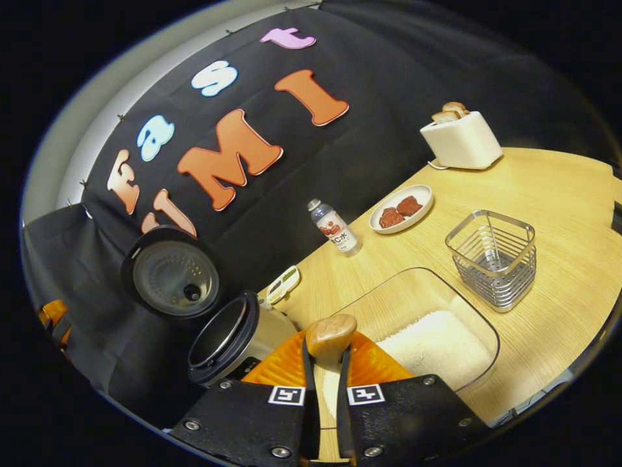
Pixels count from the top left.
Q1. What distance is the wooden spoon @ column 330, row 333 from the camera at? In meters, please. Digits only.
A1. 0.102

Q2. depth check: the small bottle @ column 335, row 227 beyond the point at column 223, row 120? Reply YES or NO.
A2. NO

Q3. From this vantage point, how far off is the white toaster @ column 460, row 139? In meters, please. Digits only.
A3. 0.348

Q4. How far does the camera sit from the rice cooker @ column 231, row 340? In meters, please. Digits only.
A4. 0.255

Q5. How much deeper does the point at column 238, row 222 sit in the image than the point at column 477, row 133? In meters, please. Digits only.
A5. 0.477

